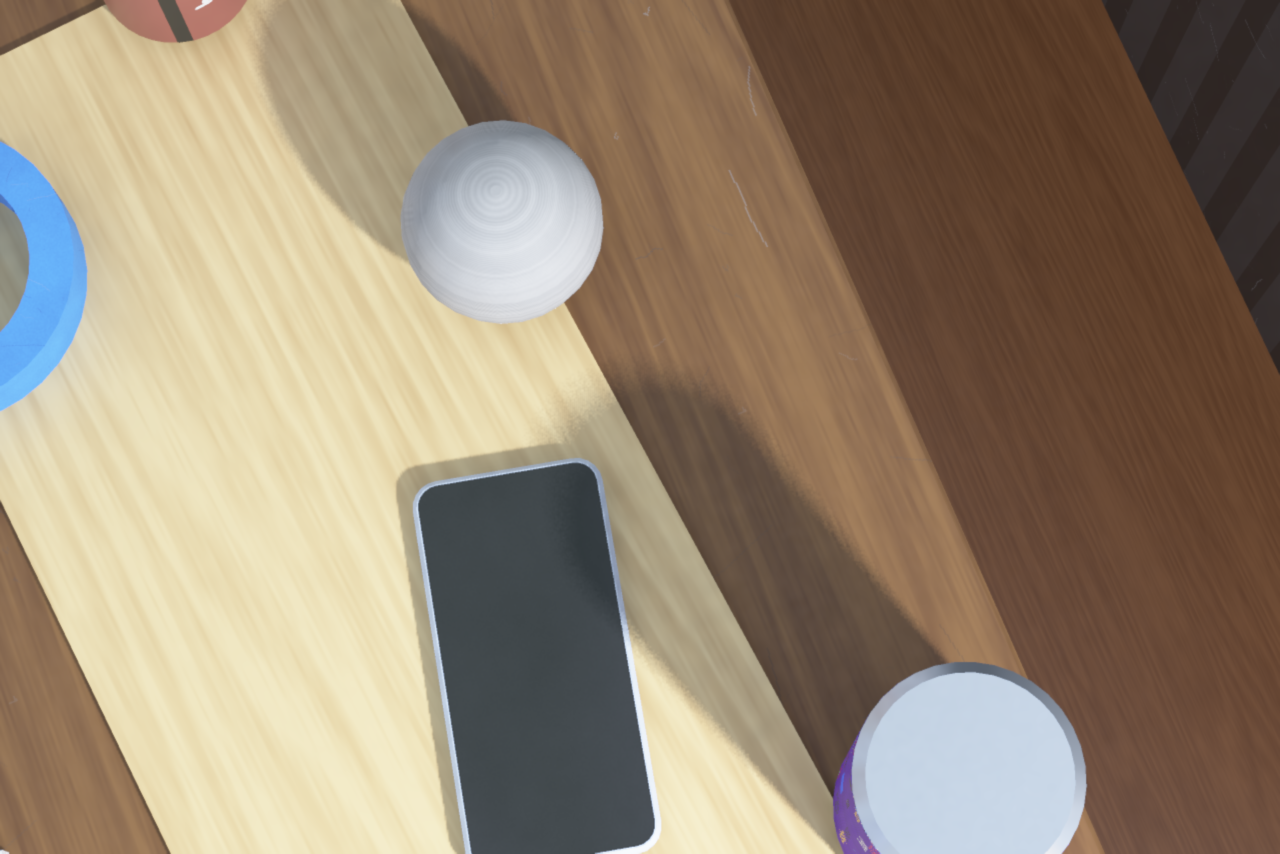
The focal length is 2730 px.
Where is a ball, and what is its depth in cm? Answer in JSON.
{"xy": [502, 222], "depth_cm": 94.1}
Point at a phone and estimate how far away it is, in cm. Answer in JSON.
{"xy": [536, 663], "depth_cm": 96.9}
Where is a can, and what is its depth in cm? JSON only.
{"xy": [961, 768], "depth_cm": 85.7}
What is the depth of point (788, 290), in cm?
101.1
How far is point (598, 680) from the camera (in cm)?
96.7
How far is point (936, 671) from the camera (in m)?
0.866
